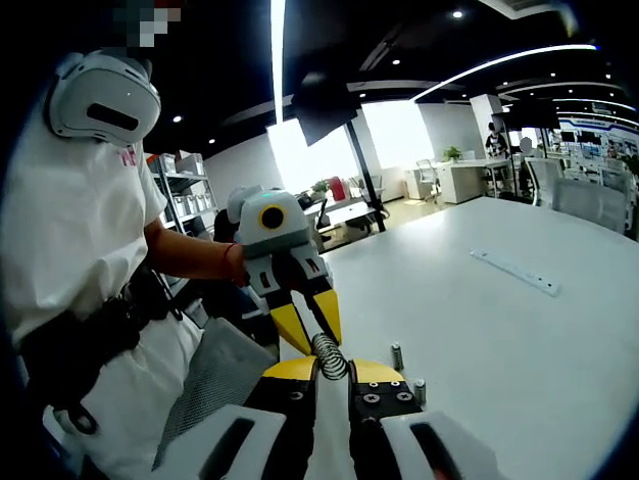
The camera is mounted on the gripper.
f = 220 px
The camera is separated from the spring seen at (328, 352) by 12 centimetres.
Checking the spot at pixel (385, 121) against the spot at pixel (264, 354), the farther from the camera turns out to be the spot at pixel (385, 121).
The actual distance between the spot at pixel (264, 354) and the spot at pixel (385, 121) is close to 516 centimetres.
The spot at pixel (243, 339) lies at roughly 38 centimetres from the camera.
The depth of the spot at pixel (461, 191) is 333 centimetres.
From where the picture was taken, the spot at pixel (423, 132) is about 434 centimetres away.
